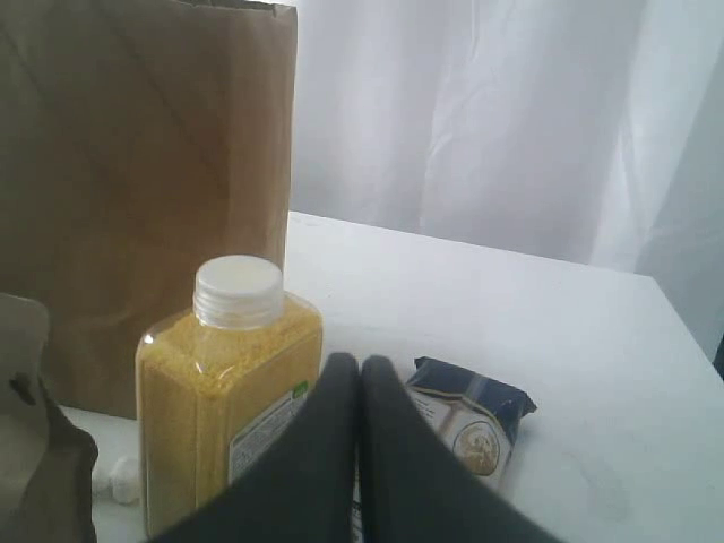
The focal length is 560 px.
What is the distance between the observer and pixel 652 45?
2.271 feet

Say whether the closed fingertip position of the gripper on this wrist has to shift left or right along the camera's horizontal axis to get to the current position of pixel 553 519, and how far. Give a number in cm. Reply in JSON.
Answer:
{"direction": "right", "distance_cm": 12.0}

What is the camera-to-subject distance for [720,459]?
413 millimetres

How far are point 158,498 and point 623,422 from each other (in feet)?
1.14

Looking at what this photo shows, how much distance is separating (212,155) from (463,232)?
1.941 feet

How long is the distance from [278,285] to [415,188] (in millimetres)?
583

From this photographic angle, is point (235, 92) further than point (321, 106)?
No

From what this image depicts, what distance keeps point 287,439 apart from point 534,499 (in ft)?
1.09

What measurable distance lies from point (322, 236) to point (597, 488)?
443mm

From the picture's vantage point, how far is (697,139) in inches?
27.86

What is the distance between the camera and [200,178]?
299 mm

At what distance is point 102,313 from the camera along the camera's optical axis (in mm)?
332

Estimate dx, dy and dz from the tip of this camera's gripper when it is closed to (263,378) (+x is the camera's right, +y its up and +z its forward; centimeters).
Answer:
(-4.5, -2.9, 13.8)

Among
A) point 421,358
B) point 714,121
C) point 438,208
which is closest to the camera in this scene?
point 421,358

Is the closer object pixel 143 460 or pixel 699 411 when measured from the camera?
pixel 143 460

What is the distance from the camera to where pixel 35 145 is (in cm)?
27.1

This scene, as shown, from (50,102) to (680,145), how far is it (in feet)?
2.33

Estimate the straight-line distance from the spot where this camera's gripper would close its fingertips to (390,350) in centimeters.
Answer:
38.7

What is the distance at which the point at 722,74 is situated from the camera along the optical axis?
0.67m

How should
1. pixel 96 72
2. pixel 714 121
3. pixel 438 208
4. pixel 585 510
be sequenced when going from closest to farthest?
pixel 96 72 < pixel 585 510 < pixel 714 121 < pixel 438 208

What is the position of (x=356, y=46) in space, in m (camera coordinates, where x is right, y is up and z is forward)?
(-0.005, 0.272, 0.759)

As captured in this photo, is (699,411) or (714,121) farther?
(714,121)

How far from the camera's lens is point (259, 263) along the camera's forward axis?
0.900ft

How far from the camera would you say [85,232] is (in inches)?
11.54

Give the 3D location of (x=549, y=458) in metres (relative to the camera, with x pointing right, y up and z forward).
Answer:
(0.133, -0.149, 0.396)

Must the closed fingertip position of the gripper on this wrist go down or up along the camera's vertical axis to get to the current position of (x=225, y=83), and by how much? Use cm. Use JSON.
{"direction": "up", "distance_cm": 11.6}

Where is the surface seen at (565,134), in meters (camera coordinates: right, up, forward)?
(0.275, 0.153, 0.755)
